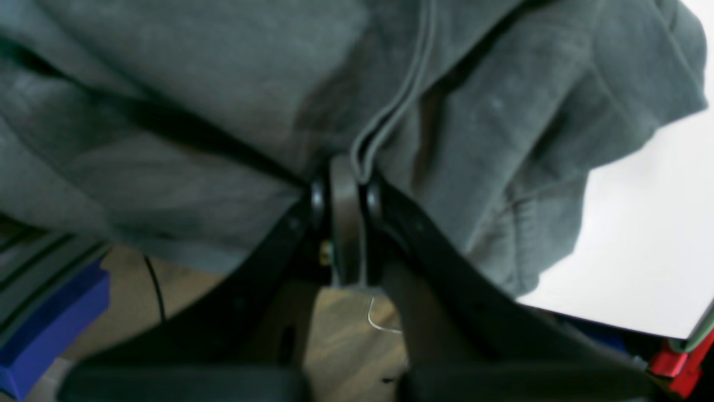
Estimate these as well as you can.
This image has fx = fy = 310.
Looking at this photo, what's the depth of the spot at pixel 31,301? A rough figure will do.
Along the camera's viewing axis, the spot at pixel 31,301 is 22 cm out.
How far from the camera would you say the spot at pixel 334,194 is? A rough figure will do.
From the lens, the spot at pixel 334,194 is about 9 cm away.
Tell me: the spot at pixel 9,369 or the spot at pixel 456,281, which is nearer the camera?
Measured from the camera, the closer of the spot at pixel 9,369 and the spot at pixel 456,281 is the spot at pixel 456,281.
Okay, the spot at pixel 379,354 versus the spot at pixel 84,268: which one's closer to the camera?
Of the spot at pixel 379,354 and the spot at pixel 84,268, the camera is closer to the spot at pixel 84,268.
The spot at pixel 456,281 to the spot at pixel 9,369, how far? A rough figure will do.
The 3D distance between the spot at pixel 456,281 and the spot at pixel 9,369 comes to 31 cm.
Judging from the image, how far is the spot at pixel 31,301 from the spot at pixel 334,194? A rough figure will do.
The real-world distance between the spot at pixel 31,301 and the spot at pixel 334,194 is approximately 28 cm.
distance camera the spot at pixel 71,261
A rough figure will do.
The spot at pixel 71,261 lies at roughly 26 cm from the camera.
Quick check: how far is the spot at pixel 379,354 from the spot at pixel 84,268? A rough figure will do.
The segment joining the spot at pixel 379,354 and the spot at pixel 84,268 has a length of 100 cm.
